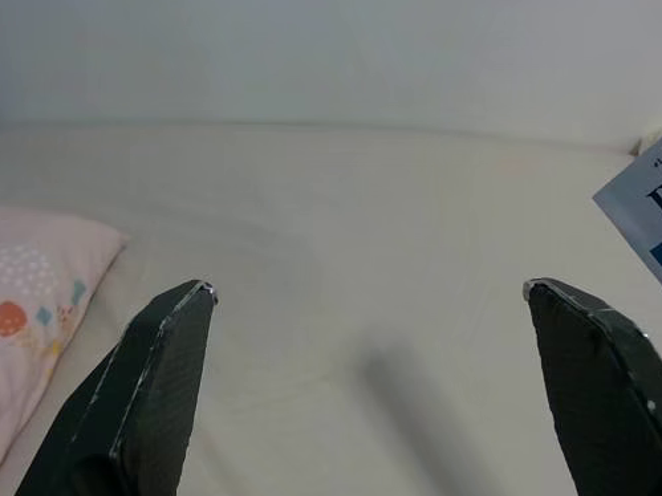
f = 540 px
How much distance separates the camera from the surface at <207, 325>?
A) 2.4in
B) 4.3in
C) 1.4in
B
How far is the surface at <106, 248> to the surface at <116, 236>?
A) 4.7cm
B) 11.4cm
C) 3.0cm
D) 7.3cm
C
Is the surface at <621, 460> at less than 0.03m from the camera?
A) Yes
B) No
B
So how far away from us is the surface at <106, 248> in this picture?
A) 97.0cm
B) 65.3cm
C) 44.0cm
B
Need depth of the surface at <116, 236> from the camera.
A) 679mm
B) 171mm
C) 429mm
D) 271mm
A
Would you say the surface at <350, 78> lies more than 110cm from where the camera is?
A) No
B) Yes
A
